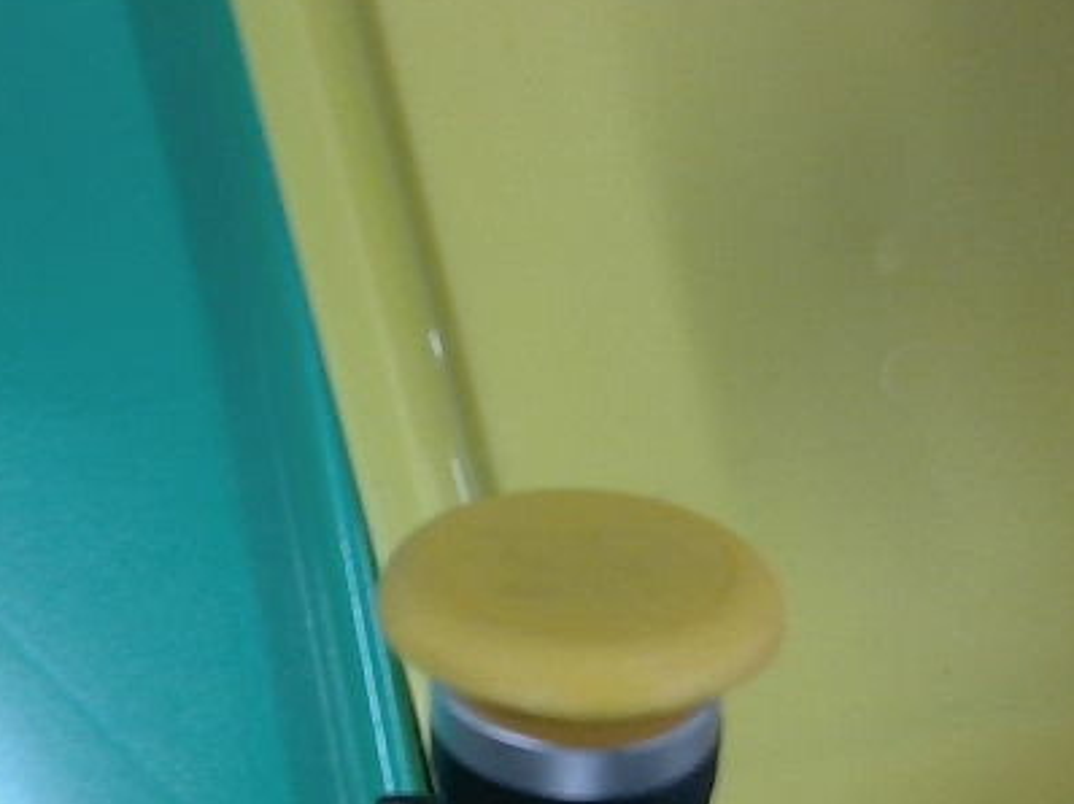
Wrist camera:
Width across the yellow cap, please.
43mm
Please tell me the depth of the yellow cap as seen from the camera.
131mm
